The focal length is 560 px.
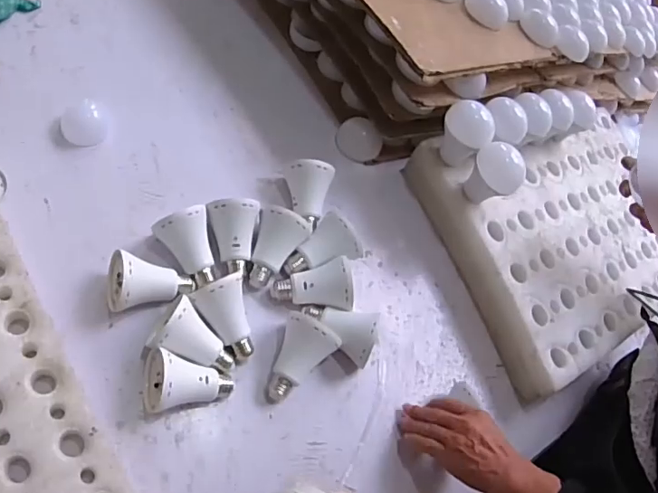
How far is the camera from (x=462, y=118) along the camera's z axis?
2.311 ft

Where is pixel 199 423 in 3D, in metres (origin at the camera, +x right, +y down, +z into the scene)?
(-0.132, 0.184, 0.548)

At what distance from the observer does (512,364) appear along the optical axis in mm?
713

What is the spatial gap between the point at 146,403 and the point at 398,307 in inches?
13.42

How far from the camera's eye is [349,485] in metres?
0.580

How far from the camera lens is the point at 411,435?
60.8cm

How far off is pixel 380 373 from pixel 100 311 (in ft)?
1.099

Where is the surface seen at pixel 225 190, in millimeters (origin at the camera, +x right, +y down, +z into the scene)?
(-127, -71, 691)

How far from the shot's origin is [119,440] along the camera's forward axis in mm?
511

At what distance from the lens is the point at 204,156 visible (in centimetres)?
71.2

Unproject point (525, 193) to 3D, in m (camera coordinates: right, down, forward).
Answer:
(0.300, -0.086, 0.803)

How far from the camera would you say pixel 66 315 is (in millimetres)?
549

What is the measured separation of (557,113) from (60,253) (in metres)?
0.721

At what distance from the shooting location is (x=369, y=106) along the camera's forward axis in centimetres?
77.4

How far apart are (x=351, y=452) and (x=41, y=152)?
52.7cm

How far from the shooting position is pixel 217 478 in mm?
529
